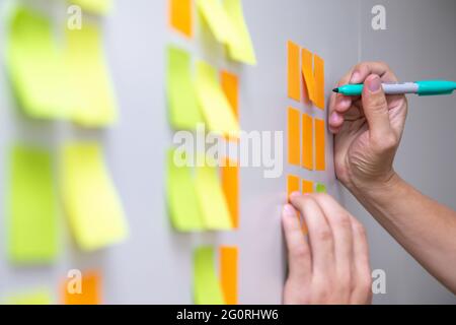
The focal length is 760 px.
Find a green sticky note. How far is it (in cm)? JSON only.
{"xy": [31, 207], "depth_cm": 55.8}
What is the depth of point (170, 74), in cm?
66.7
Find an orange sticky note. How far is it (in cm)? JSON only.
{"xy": [231, 188], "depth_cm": 73.3}
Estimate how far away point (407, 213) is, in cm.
99.3
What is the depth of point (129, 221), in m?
0.625
